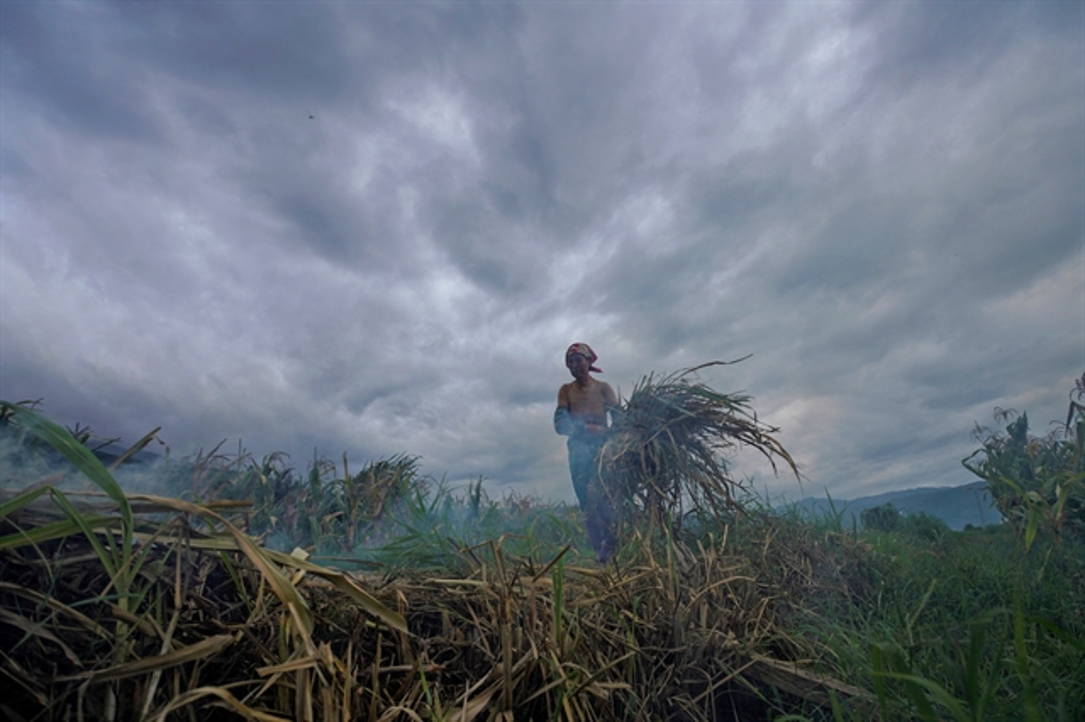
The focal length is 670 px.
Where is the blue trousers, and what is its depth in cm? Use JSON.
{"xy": [592, 494], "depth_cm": 435.8}
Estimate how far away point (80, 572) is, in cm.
170.0
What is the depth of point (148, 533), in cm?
177.1
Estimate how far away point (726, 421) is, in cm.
396.6
